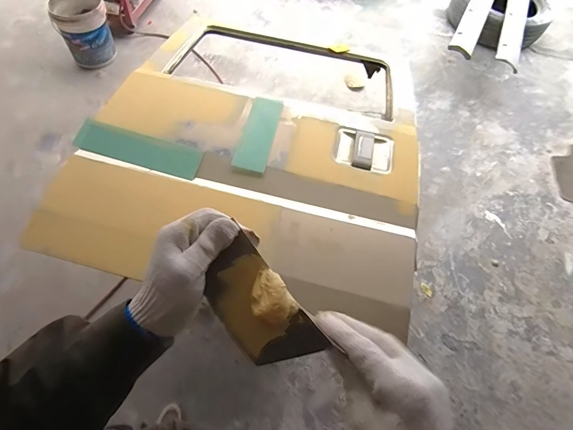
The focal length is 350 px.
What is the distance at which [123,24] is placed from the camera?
2107 millimetres

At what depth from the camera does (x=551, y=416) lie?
1.356 metres

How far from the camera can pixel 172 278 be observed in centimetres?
29.3

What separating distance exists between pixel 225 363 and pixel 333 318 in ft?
4.036

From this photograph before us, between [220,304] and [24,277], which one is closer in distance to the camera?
[220,304]

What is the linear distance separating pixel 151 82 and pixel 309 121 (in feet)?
1.815

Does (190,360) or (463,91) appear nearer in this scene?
(190,360)

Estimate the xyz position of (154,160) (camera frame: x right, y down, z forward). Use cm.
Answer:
(-39.7, -16.5, 99.5)

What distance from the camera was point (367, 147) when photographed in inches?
42.04

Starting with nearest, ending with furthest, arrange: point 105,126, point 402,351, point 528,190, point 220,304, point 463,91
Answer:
point 402,351
point 220,304
point 105,126
point 528,190
point 463,91

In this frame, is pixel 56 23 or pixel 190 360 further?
pixel 56 23

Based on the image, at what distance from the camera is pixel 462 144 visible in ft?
6.543

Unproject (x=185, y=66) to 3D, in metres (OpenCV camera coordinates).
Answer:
(-0.662, -0.975, 2.155)

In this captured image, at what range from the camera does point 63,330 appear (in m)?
0.331

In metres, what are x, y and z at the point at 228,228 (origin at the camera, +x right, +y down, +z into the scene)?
(-0.054, 0.012, 0.313)

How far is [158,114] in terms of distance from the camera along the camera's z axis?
3.732 feet

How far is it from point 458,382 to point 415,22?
229.8 cm

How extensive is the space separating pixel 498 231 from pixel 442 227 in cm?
25.6

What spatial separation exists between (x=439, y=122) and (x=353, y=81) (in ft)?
1.841

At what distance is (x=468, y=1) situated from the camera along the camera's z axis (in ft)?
7.342

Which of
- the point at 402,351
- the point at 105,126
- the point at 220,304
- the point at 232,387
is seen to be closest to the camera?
the point at 402,351

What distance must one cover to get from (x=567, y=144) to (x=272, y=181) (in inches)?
77.02

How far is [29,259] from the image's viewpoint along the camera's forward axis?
1.444 meters
